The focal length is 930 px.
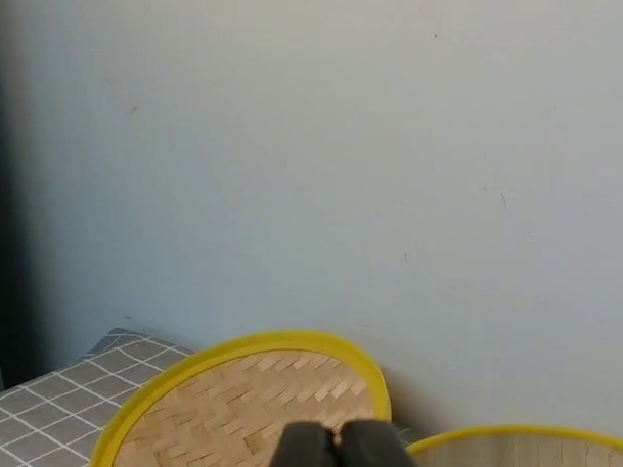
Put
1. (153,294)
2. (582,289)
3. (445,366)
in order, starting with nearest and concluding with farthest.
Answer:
(582,289) < (445,366) < (153,294)

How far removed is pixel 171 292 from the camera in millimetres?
1009

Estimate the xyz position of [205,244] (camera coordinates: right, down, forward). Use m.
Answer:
(-0.109, 0.012, 0.946)

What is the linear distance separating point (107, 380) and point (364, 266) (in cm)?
32.1

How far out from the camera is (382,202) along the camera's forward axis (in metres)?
0.775

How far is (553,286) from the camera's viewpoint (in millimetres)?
692

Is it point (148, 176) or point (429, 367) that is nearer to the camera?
point (429, 367)

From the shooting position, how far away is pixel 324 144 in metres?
0.797

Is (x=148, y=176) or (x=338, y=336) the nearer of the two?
(x=338, y=336)

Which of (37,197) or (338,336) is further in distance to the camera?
(37,197)

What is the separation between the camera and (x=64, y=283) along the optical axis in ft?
3.781

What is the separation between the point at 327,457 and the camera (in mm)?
103

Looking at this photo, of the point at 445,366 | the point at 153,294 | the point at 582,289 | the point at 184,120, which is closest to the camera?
the point at 582,289

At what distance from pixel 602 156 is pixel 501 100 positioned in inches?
3.29

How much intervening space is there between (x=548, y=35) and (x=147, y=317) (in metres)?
0.592

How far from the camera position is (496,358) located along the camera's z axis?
0.747m

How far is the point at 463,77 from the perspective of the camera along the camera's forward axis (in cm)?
68.7

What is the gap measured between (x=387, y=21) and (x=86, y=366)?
512 mm

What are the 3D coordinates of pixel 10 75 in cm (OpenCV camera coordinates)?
(-35.1, -18.5, 108.9)

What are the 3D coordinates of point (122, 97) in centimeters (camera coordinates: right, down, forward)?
(-19.6, -14.1, 96.3)

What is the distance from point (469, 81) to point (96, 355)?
0.548 metres

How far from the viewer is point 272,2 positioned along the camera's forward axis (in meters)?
0.789

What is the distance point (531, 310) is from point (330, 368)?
0.183 meters
